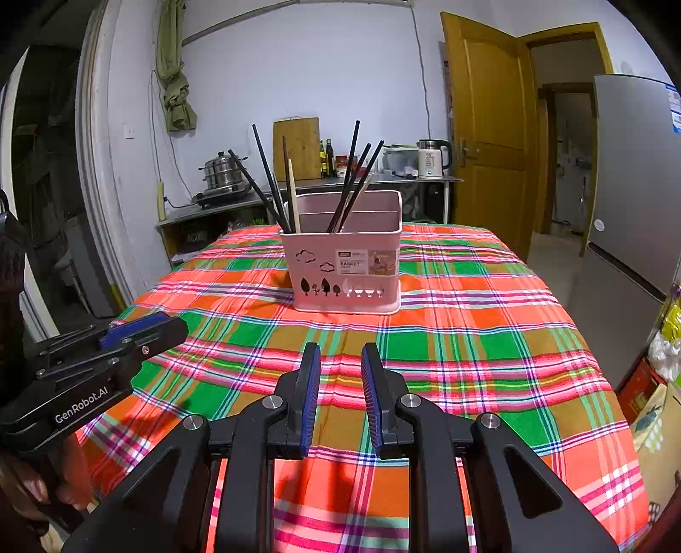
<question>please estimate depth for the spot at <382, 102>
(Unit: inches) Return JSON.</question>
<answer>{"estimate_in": 59.0}</answer>
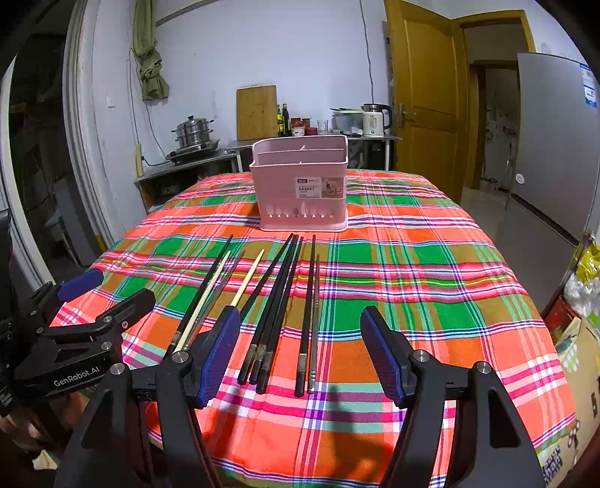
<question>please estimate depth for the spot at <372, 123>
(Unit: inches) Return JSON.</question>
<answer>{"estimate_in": 51.4}</answer>
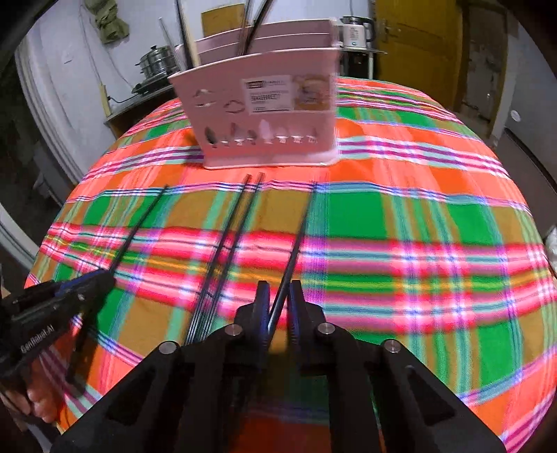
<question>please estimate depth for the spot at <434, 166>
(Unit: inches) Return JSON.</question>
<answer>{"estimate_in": 6.6}</answer>
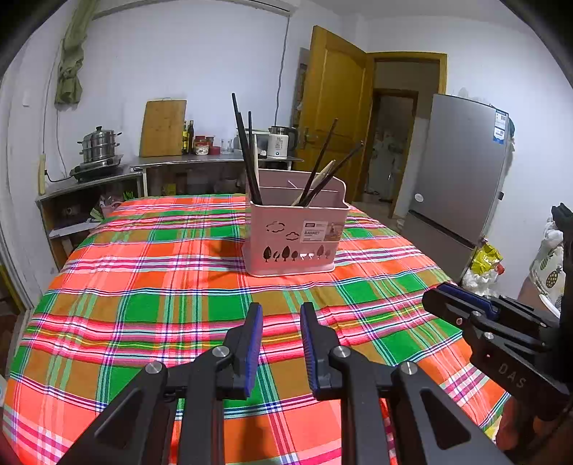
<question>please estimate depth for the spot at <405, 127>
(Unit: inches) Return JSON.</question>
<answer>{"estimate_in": 118.3}</answer>
